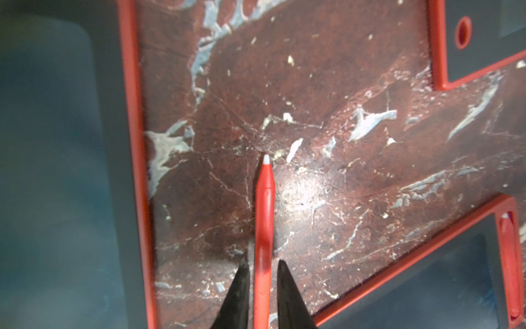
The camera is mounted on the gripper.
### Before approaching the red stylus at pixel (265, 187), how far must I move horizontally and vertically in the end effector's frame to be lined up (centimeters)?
right by 0.1 cm, then up by 4.2 cm

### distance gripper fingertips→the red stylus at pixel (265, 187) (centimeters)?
~4.2 cm

